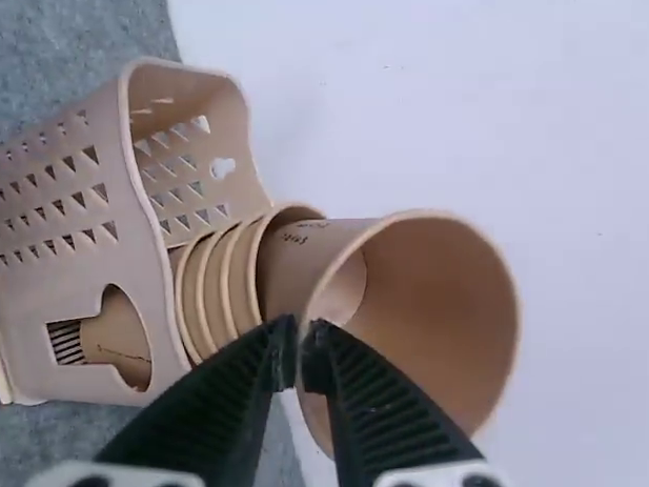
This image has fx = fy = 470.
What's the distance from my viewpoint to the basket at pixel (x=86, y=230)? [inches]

8.1

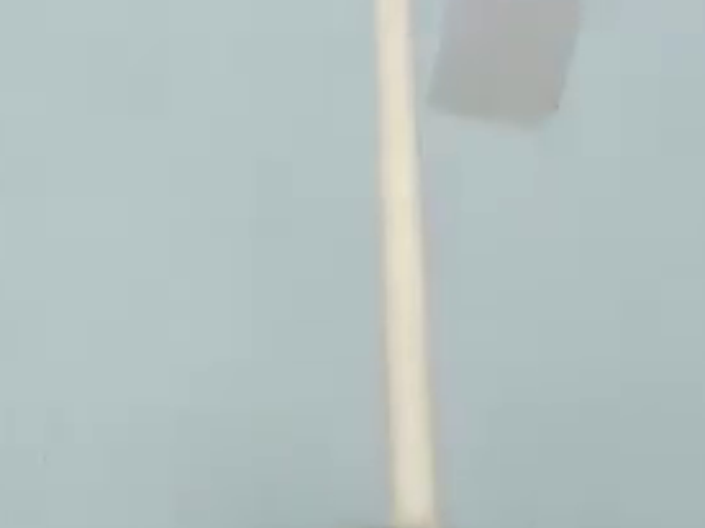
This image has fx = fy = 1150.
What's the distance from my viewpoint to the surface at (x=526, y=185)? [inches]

19.4

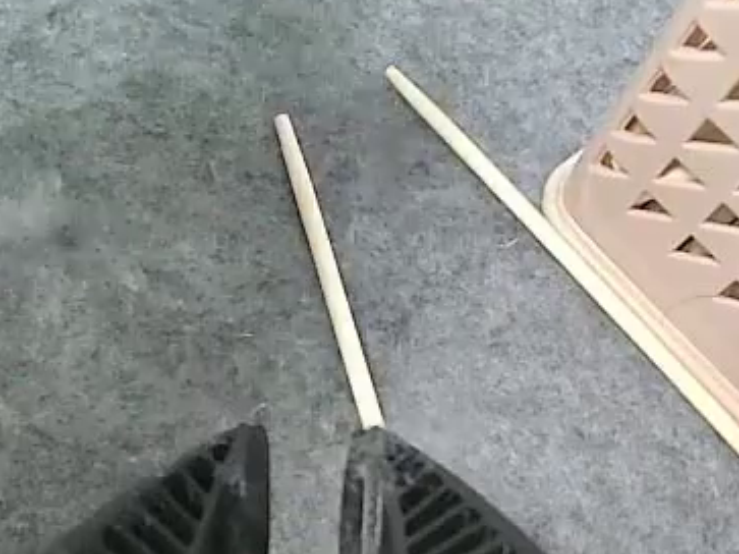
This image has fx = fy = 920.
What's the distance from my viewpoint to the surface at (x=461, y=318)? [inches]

10.0

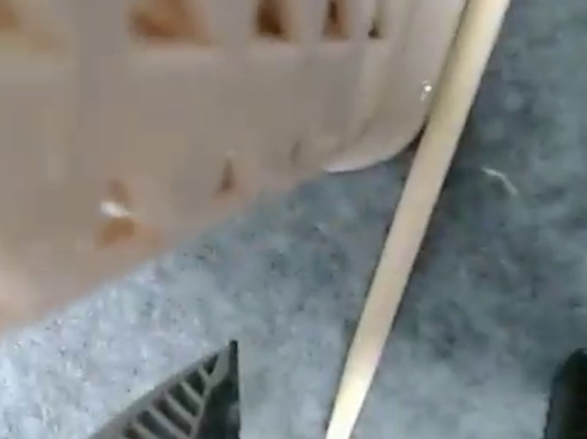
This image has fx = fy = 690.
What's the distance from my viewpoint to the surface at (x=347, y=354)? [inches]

5.5

